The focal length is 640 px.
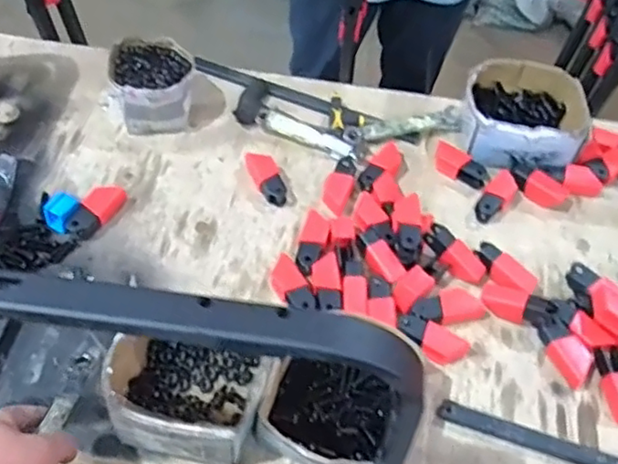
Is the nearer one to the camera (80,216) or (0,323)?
(0,323)

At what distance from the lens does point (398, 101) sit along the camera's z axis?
104.4cm

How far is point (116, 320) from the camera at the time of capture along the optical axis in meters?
0.405

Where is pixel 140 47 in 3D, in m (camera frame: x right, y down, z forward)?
(-0.255, -0.277, 0.962)

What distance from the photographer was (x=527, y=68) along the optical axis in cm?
100.4

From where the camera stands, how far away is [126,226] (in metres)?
0.844

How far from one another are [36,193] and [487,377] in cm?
63.2

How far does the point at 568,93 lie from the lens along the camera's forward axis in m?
0.997

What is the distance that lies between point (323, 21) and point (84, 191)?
2.231 feet

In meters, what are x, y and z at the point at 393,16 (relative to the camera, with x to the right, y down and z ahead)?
(0.189, -0.479, 1.422)

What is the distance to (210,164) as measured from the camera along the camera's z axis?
3.023 ft

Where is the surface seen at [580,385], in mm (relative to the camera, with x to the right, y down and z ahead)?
(320, 182, 753)

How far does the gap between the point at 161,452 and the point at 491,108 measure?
689 mm

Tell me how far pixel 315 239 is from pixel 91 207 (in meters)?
0.291

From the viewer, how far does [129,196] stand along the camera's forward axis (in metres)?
0.871

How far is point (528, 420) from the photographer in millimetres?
727

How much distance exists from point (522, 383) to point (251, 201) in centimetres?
42.4

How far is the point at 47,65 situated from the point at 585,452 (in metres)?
0.932

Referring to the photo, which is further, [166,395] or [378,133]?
[378,133]

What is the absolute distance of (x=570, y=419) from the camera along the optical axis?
73.4 cm

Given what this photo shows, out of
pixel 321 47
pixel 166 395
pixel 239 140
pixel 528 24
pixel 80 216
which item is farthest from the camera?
pixel 528 24

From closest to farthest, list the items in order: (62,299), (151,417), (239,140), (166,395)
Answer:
(62,299)
(151,417)
(166,395)
(239,140)
